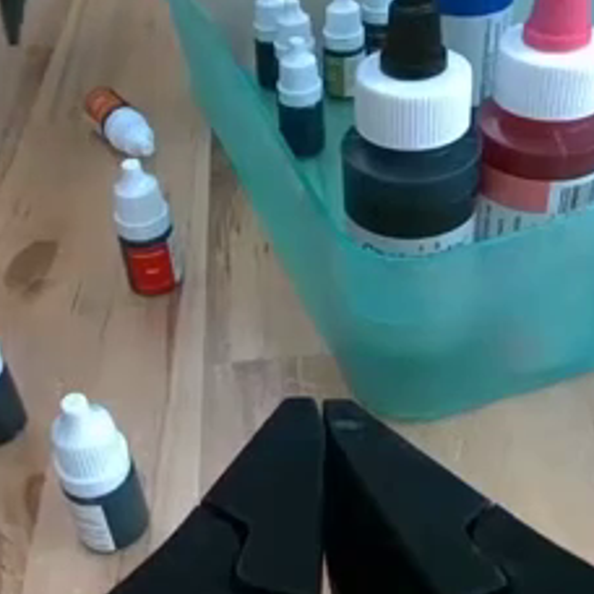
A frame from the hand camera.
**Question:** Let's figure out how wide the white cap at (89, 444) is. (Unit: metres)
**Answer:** 0.016m.

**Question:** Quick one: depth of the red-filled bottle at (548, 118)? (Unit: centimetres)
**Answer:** 20.0cm.

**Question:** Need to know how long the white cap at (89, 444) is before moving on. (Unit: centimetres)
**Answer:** 2.5cm.

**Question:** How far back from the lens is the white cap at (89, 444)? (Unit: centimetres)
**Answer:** 19.9cm.

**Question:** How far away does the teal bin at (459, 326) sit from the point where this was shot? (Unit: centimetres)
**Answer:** 21.2cm.

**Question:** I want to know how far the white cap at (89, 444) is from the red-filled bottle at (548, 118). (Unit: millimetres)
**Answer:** 132mm.

